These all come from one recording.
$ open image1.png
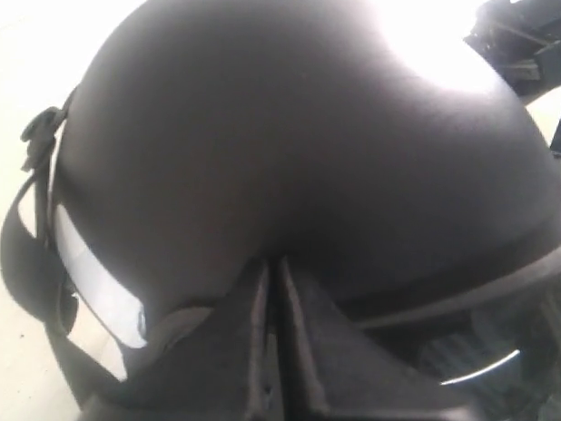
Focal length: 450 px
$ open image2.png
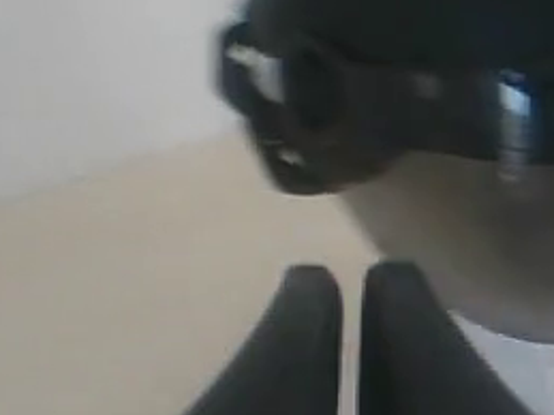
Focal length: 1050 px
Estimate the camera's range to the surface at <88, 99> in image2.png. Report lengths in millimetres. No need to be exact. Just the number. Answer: 892
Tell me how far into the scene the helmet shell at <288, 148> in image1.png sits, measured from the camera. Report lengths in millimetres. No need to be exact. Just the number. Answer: 129
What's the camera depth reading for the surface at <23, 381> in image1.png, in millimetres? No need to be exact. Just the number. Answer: 398
